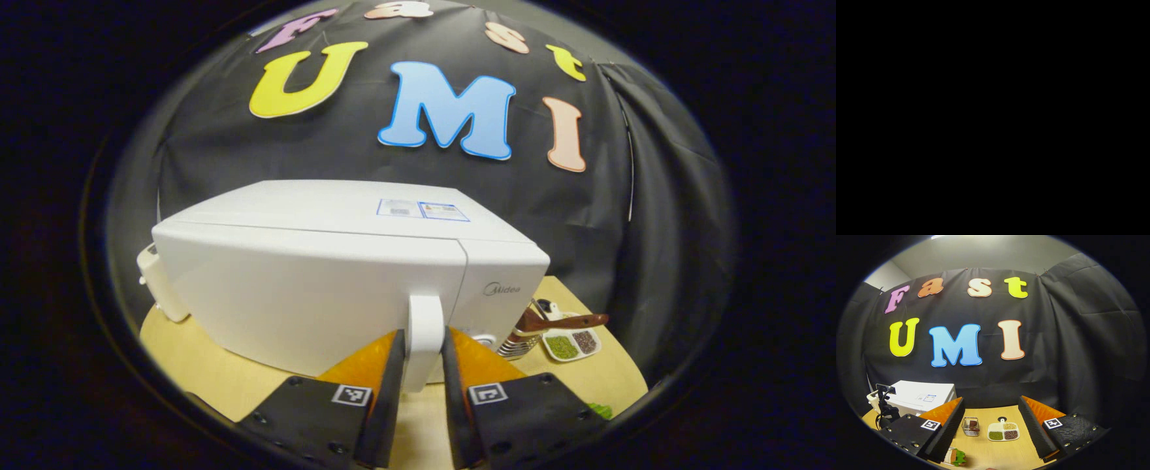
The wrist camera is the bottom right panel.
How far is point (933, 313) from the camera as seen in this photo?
0.611 metres

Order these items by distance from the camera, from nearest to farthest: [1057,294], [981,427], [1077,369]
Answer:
[981,427] → [1077,369] → [1057,294]

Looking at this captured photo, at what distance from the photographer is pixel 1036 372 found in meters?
0.717

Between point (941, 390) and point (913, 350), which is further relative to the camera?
point (913, 350)

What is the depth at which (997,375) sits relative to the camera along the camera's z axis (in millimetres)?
705

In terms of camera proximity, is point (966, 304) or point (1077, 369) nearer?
point (1077, 369)

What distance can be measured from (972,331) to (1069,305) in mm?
748

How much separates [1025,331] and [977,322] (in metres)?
0.357

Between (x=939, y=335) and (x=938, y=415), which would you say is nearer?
(x=938, y=415)

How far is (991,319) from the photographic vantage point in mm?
706

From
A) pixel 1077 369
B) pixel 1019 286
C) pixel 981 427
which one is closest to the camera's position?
pixel 981 427

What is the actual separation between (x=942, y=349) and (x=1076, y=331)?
92.2cm

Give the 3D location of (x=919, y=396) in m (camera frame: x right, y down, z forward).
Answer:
(-0.335, 0.228, 0.350)

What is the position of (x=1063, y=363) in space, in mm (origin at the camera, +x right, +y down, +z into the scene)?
(507, 86, 628)

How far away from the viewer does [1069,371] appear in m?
0.573

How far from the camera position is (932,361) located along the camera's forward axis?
63.0 cm

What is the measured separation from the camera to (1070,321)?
572 millimetres

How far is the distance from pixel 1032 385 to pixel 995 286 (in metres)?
0.938

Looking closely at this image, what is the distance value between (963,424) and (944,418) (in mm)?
458

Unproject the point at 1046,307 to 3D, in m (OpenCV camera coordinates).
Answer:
(0.453, -0.430, 0.717)

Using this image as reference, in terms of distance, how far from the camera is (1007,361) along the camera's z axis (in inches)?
28.32

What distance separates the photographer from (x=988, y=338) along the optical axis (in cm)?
70.3

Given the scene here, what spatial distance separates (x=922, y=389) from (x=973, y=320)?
1.934 ft
